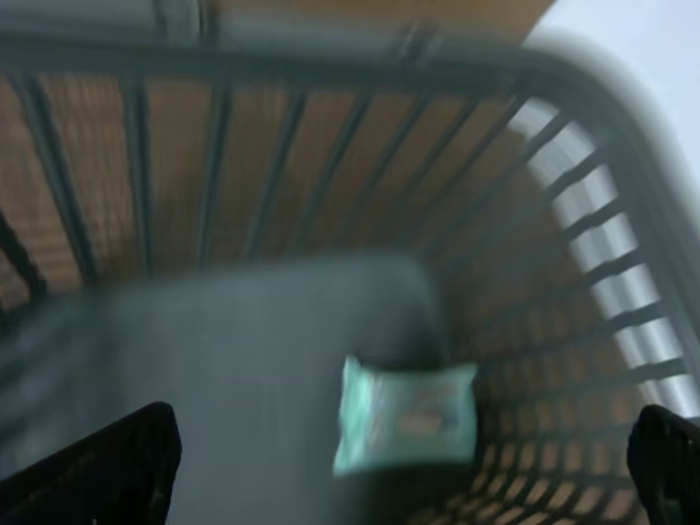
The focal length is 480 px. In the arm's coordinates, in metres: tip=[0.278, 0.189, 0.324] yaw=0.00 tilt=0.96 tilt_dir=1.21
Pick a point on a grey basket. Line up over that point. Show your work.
Grey basket: at (150, 155)
Going straight down, the gripper lands at: (211, 460)
Gap right in the picture ≈ -0.071 m
Gap up in the picture ≈ 0.138 m
Picture right, in the arm's axes = (cos(yaw), sin(yaw)) = (cos(0.00), sin(0.00)) = (1.000, 0.000)
Picture up, in the arm's axes = (-sin(yaw), cos(yaw)) = (0.000, 1.000)
Move = gap right × picture right + gap up × picture up = -0.071 × (1.000, 0.000) + 0.138 × (0.000, 1.000) = (-0.071, 0.138) m
Target = tip + move = (0.278, 0.189) + (-0.071, 0.138) = (0.207, 0.327) m
Distance to move = √((-0.071)² + 0.138²) = 0.155 m
Lined up to begin with (within 0.02 m)? 0.155 ≥ 0.02, so no
